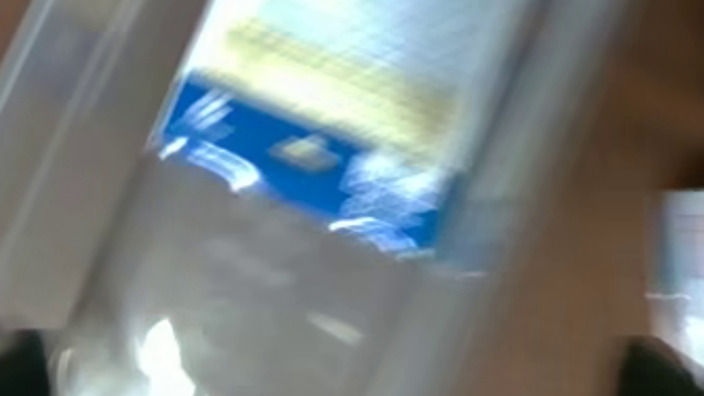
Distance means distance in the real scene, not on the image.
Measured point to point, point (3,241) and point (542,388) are 217 mm apart.
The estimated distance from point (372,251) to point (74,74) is 138 mm.
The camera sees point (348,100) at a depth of 225 mm.
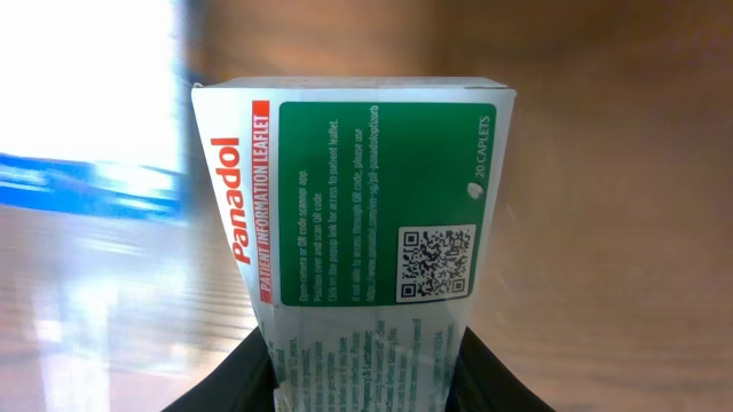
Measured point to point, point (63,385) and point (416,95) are 339 mm apart.
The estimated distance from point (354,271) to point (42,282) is 282 mm.
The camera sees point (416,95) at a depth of 60 mm.
